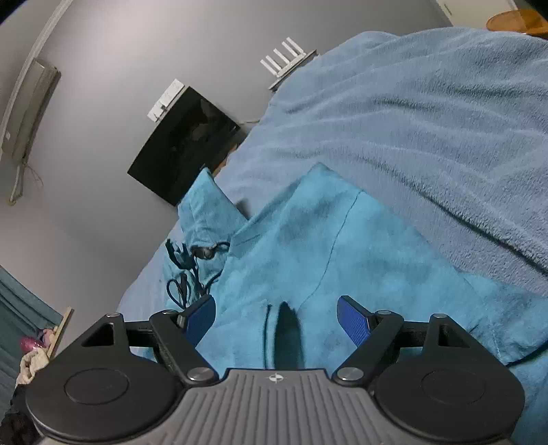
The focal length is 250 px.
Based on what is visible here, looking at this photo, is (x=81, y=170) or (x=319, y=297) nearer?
(x=319, y=297)

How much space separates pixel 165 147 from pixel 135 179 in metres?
0.463

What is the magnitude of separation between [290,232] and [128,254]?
2.270 meters

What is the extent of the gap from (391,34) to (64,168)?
2455mm

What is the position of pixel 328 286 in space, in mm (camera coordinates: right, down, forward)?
(56, 49, 257)

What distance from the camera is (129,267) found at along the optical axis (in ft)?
7.246

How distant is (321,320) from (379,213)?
0.118 metres

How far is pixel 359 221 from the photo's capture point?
0.251 metres

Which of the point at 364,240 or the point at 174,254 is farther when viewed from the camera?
the point at 174,254

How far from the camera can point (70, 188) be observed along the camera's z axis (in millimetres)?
1723

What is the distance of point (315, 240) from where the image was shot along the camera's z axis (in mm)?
309

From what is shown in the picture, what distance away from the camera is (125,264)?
7.155ft

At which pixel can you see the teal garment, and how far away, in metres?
(343, 260), 0.257 metres

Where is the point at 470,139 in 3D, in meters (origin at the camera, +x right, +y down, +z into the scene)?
(0.206, -0.104, 0.194)

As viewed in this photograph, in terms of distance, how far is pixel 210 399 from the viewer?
48 mm

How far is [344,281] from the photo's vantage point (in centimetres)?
24.3

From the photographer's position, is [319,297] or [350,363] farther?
[319,297]

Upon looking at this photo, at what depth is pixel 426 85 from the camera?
25.0cm

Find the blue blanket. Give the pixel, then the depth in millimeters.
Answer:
[428, 113], 251 millimeters
